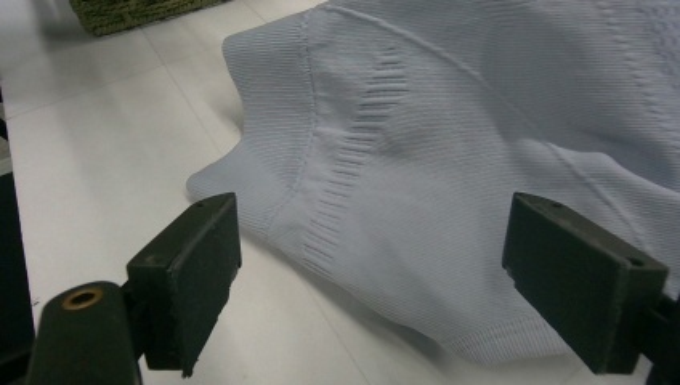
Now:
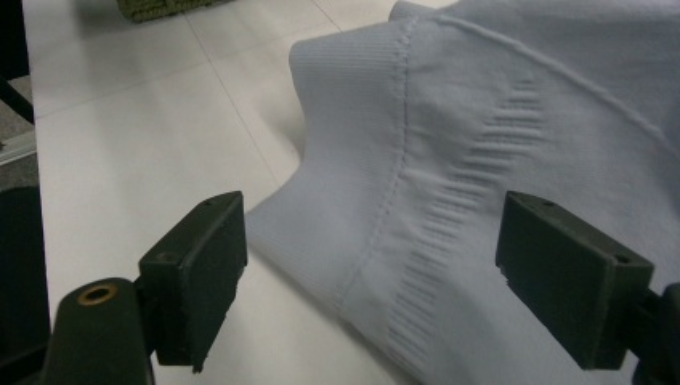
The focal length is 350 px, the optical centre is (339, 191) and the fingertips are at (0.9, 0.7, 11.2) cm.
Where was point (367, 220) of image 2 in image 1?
[290, 171]
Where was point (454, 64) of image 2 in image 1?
[340, 40]
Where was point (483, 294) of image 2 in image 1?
[375, 212]
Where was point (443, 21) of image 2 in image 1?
[329, 9]
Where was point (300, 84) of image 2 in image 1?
[233, 69]
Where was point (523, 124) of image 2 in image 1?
[393, 80]
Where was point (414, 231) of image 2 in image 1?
[326, 174]
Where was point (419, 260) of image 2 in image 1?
[329, 195]
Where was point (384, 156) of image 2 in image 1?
[301, 120]
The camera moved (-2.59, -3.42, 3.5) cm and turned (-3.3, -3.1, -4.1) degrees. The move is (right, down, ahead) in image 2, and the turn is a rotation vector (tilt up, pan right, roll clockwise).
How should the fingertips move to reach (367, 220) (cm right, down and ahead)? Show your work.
Same point in image 1: (290, 171)
Lens distortion: small
Without the rotation = (290, 171) rotated by (3.3, 3.1, 4.1) degrees = (311, 148)
Disparity in y = 148 - 220 = -72 px
Pixels from centre = 148 - 191 = -43 px
Depth = (focal length * move down - pixels from centre * move ahead) / disparity = (350 * (-3.42) - (-43) * 3.5) / (-72) = (-1197 - (-150.5)) / (-72) = -1046.5 / (-72) = 14.5 cm
Right of the camera = (x - centre x) * depth / focal length = (367 - 339) * 14.5 / 350 = 1.2 cm
Down from the camera = (y - centre y) * depth / focal length = (220 - 191) * 14.5 / 350 = 1.2 cm
From the fingertips = (right, down, depth) - fingertips = (1.2, 1.2, 14.5) - (0.9, 0.7, 11.2) = (0.3, 0.5, 3.3) cm
Is that point where the fingertips would close? no
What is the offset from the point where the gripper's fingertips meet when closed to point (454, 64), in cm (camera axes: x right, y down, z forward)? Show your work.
Same point in image 1: (340, 40)
Lens distortion: small
Without the rotation = (340, 40) rotated by (3.3, 3.1, 4.1) degrees = (371, 16)
Disparity in x = 371 - 454 = -83 px
Pixels from centre = 371 - 339 = 32 px
Depth = (focal length * move right - pixels from centre * move ahead) / disparity = (350 * (-2.59) - 32 * 3.5) / (-83) = (-906.5 - 112) / (-83) = -1018.5 / (-83) = 12.3 cm
Right of the camera = (x - centre x) * depth / focal length = (454 - 339) * 12.3 / 350 = 4.0 cm
Down from the camera = (y - centre y) * depth / focal length = (64 - 191) * 12.3 / 350 = -4.5 cm
From the fingertips = (right, down, depth) - fingertips = (4.0, -4.5, 12.3) - (0.9, 0.7, 11.2) = (3.1, -5.2, 1.1) cm
Is that point where the fingertips would close? no
